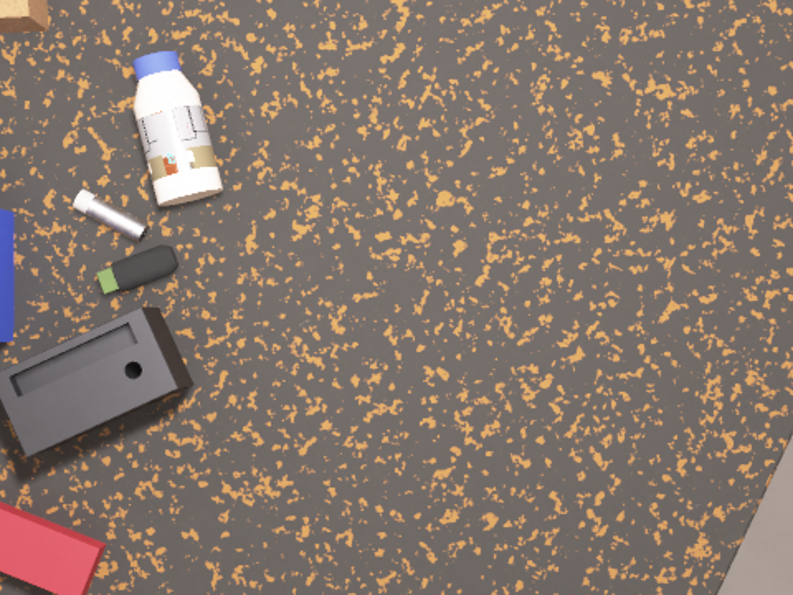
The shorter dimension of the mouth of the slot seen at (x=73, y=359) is 1.4 centimeters.
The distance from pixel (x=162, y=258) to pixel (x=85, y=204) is 6.3 centimeters.
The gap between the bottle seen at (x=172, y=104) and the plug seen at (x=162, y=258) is 2.6 centimeters.
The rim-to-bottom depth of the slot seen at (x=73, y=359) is 1.4 centimeters.
